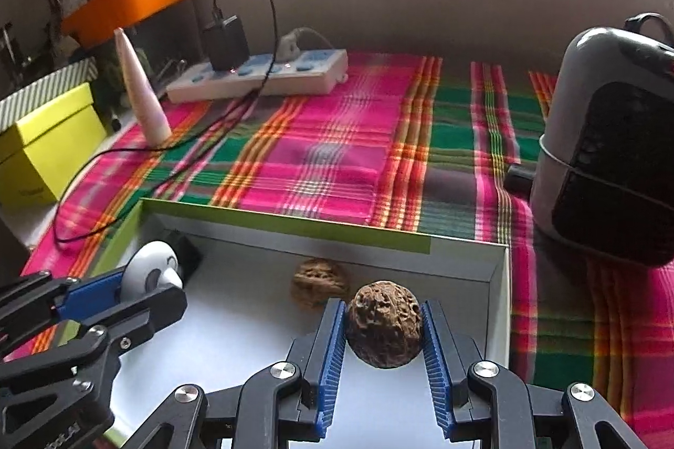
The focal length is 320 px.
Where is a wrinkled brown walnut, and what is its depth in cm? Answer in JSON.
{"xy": [383, 331], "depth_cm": 10.0}
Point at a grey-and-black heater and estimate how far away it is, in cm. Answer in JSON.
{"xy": [640, 148], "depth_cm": 11.1}
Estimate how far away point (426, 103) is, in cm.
29.7
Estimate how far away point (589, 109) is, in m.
0.12
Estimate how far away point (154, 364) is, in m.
0.14
